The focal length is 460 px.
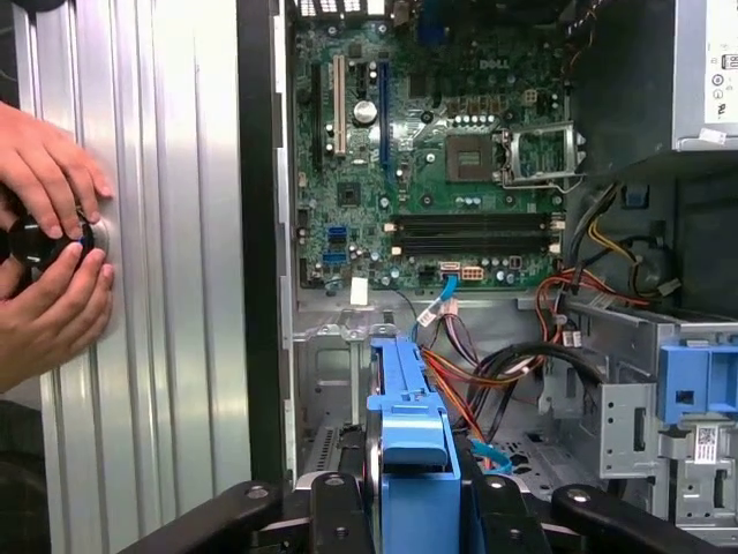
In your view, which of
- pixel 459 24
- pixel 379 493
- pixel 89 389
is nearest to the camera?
pixel 379 493

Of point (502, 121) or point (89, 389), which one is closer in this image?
point (502, 121)

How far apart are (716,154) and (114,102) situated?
0.493 meters

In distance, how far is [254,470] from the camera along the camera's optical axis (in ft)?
0.902

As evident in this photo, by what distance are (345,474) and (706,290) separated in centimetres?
39.5

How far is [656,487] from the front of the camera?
0.286 meters

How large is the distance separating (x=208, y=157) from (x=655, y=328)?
1.289 feet

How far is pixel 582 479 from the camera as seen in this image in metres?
0.364

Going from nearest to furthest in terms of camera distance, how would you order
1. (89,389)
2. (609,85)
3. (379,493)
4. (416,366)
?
(379,493) → (416,366) → (609,85) → (89,389)

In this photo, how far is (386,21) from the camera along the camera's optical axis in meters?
0.405

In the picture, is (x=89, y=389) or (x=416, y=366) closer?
(x=416, y=366)

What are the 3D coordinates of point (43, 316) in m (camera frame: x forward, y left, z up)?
(0.396, 0.286, -0.030)

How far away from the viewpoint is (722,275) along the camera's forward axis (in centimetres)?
36.0

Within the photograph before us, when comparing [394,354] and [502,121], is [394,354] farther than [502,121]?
No

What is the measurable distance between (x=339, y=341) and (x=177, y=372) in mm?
164

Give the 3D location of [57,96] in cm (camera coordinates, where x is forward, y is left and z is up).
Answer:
(43.0, 29.7, 17.7)

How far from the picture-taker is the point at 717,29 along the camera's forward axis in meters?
0.267

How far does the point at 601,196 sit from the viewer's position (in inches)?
15.86

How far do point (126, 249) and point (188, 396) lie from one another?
15.6cm

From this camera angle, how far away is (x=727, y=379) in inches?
10.74

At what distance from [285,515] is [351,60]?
39.5 centimetres

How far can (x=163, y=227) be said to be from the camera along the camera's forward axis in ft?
1.440

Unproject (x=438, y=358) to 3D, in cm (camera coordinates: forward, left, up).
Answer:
(37.9, -5.8, -6.3)
